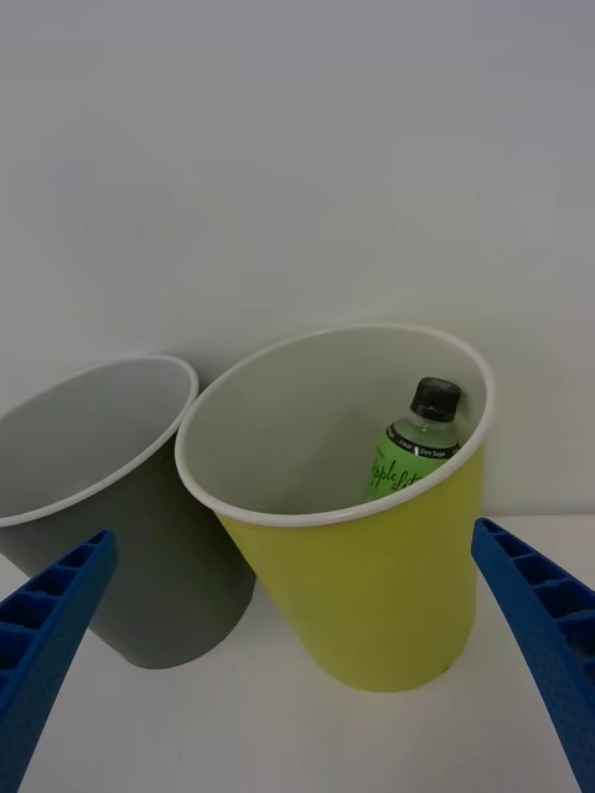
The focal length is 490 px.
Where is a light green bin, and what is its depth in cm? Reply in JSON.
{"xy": [383, 595], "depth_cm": 28.8}
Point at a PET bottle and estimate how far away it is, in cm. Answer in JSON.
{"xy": [414, 445], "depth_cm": 33.5}
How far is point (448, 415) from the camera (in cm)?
33.4
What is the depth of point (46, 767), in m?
0.396
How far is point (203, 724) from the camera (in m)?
0.392
